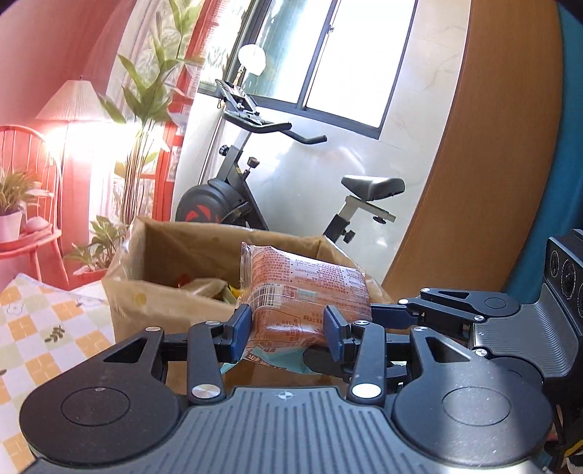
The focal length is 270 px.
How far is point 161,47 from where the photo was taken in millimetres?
661

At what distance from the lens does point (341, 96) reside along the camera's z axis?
132.4cm

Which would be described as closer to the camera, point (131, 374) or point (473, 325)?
point (131, 374)

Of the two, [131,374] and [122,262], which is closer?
[131,374]

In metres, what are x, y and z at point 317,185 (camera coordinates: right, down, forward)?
(0.152, -0.305, 1.342)

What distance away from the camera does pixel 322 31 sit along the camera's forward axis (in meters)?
1.24

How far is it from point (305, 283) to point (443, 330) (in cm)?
10.6

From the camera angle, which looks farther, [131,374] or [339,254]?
[339,254]

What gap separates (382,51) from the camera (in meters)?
1.13

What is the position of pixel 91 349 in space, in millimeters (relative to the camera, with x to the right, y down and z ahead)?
(-316, 167, 333)

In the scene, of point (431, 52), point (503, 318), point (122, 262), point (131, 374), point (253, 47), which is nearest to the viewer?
point (131, 374)

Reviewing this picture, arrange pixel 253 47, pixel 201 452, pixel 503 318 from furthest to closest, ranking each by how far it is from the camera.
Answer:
pixel 253 47 → pixel 503 318 → pixel 201 452

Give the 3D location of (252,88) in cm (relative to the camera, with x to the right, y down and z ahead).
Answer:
(-22.3, -102.6, 155.4)

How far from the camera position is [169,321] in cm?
18.9

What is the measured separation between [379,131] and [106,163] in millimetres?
1195

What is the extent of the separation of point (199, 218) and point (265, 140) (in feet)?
1.81

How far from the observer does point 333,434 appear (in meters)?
0.04

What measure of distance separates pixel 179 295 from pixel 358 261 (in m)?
1.20

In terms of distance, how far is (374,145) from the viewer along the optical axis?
116.1cm

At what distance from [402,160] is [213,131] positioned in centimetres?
107.1

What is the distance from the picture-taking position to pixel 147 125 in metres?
0.79

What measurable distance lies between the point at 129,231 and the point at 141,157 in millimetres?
733

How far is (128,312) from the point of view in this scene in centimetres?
18.5
